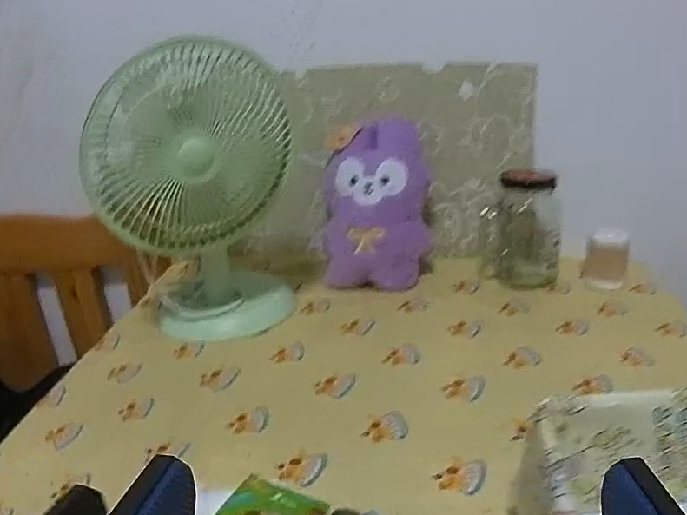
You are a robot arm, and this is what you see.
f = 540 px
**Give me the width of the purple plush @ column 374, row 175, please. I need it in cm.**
Probably around 12.2 cm.

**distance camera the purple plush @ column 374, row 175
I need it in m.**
The depth is 0.654 m.

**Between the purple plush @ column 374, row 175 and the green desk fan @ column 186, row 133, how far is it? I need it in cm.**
About 26.9 cm.

